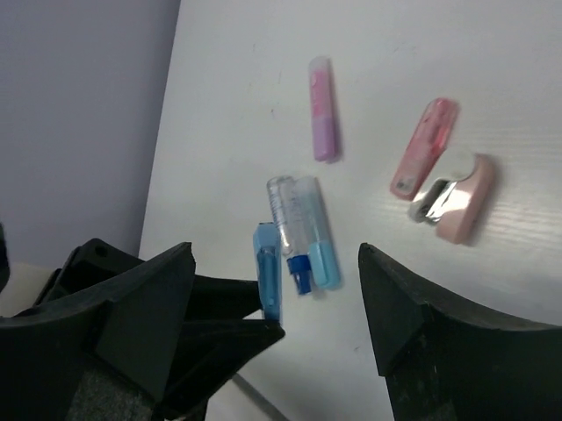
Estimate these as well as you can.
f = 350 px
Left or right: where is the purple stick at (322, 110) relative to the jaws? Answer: right
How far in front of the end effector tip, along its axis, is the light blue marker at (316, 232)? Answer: roughly 12.1 cm
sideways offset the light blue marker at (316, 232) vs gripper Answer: right 3.3 cm
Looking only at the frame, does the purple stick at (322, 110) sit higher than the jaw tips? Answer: yes
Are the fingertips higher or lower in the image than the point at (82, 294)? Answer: higher
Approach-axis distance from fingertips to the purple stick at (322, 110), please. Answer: roughly 22.2 cm
